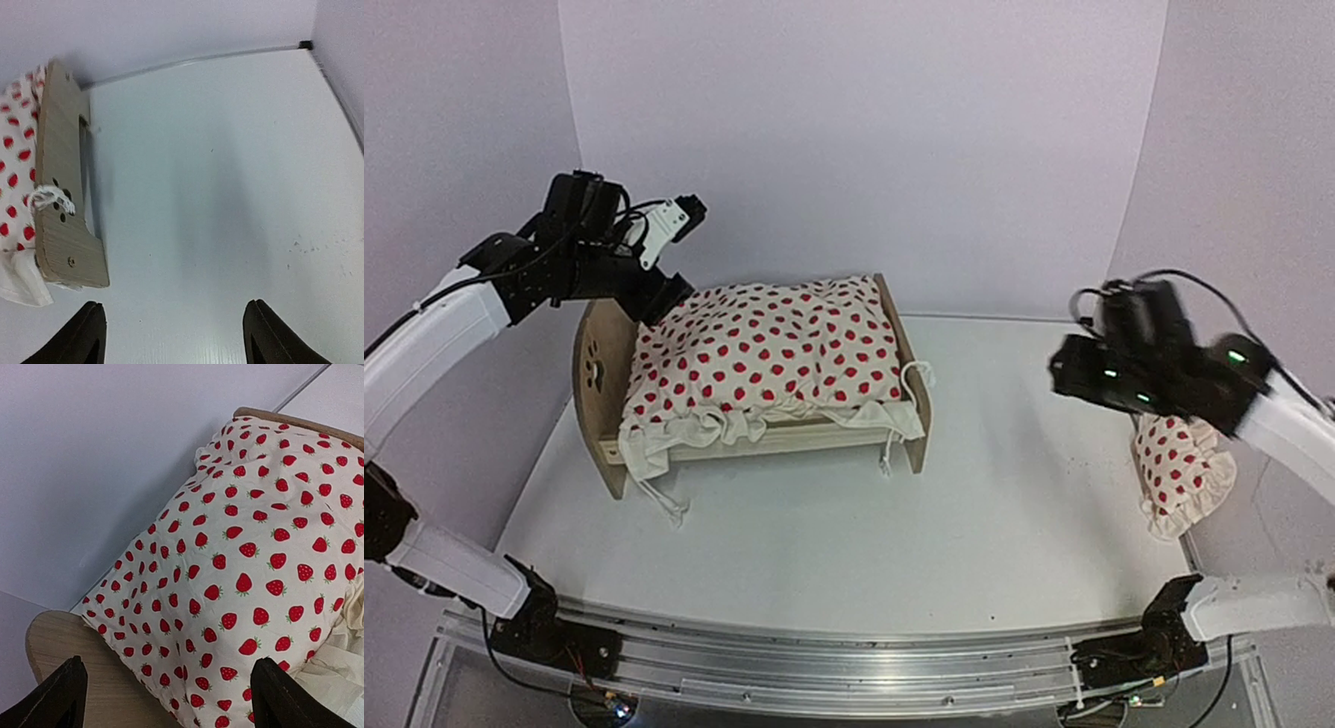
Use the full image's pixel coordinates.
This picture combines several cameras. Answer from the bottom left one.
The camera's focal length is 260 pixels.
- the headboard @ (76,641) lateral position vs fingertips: 14 cm left
